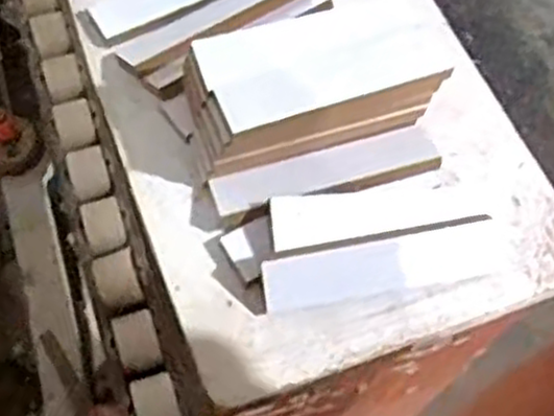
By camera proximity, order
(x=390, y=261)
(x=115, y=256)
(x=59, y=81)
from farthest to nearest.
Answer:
(x=390, y=261) → (x=59, y=81) → (x=115, y=256)

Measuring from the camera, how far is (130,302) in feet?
1.633

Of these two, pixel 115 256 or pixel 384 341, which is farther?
pixel 384 341

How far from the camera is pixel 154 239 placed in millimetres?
678

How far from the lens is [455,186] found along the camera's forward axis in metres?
0.710

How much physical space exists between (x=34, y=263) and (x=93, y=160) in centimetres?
20.9

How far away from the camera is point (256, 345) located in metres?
0.639

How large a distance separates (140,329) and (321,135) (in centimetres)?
25.7

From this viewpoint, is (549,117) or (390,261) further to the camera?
(549,117)

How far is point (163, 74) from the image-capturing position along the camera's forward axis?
73.9 centimetres

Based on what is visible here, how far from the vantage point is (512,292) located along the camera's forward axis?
2.243 feet

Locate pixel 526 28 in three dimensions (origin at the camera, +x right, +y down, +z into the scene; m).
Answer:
(0.624, -0.448, 2.069)

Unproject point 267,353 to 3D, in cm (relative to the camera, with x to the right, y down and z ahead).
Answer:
(-0.7, 11.4, 63.8)

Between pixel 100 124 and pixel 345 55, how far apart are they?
8.88 inches

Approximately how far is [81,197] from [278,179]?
0.190 metres

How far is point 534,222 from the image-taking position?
2.339 ft

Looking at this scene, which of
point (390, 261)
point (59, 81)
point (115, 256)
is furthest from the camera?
point (390, 261)

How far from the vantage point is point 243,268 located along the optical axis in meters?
0.657

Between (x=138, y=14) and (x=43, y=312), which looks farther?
(x=138, y=14)

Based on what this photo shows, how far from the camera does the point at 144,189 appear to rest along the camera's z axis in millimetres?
692

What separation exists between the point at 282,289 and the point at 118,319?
7.35 inches

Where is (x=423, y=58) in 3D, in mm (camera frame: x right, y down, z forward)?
(128, -131, 720)

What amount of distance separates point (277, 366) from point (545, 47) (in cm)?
160.7
